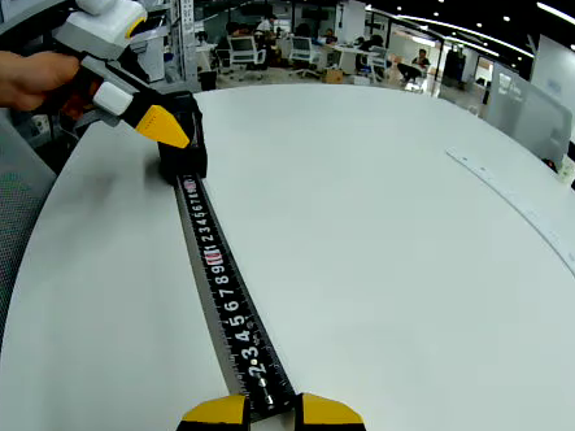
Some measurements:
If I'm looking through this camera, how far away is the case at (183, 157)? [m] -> Roughly 0.248 metres.
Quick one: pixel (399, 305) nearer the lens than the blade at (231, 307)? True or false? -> False.
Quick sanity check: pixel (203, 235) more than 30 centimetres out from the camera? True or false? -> False.
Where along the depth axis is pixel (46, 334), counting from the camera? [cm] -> Roughly 11.9 centimetres.
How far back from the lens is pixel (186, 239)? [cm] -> Roughly 19.6 centimetres.
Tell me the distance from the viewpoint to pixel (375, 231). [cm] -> Roughly 21.9 centimetres.
